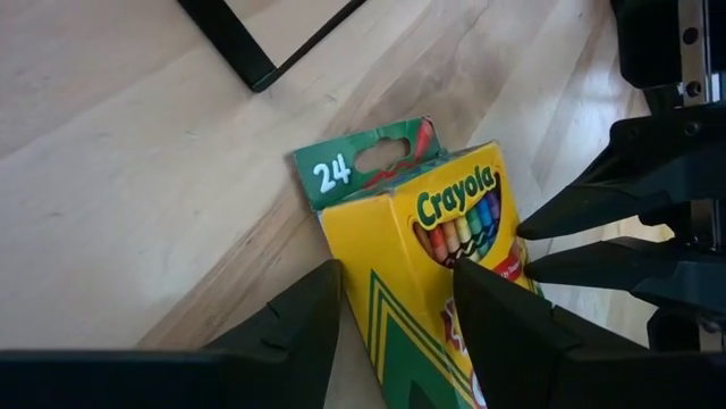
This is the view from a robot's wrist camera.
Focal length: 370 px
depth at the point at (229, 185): 92 millimeters
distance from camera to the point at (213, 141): 91 millimeters
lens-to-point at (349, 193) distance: 115 millimeters
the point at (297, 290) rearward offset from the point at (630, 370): 36 millimeters
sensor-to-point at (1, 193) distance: 66 millimeters
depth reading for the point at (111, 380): 35 millimeters
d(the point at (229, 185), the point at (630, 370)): 86 millimeters
